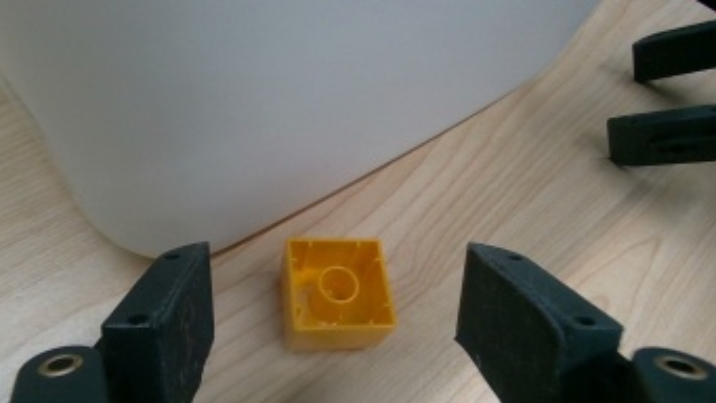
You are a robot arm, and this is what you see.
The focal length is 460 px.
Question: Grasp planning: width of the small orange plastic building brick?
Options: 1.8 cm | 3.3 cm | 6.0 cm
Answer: 3.3 cm

